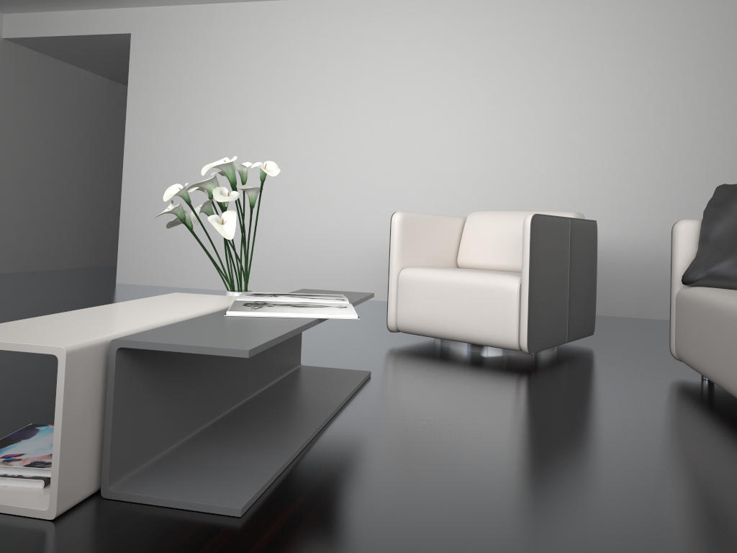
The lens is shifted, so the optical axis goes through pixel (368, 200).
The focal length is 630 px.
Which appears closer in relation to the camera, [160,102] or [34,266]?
[160,102]

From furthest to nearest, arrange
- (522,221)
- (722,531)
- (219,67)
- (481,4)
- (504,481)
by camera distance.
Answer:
(219,67), (481,4), (522,221), (504,481), (722,531)

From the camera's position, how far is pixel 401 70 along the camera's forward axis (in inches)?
203

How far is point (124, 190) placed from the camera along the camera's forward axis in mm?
5685

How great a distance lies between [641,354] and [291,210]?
303 cm

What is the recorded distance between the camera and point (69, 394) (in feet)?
3.89

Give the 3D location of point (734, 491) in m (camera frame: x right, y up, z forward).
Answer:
(0.82, -0.66, 1.43)

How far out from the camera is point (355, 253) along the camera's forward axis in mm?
5153

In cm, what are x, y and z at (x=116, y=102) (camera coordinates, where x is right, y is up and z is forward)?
(-311, 121, 784)

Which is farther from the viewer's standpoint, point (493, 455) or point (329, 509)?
point (493, 455)

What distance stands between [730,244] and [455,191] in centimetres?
259

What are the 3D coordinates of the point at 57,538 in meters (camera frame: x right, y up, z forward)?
(-0.54, -0.58, 1.09)

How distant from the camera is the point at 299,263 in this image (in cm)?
526

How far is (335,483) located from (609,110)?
4.08 metres

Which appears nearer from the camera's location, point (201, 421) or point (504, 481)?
point (504, 481)

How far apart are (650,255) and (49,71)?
609 centimetres

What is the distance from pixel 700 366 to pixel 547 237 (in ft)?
2.64

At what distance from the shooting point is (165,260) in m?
5.55

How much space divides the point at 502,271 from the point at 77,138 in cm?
571

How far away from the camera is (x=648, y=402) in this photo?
2188mm

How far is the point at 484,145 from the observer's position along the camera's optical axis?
16.3 ft

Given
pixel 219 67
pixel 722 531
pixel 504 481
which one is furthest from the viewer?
pixel 219 67

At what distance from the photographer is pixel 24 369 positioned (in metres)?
2.30
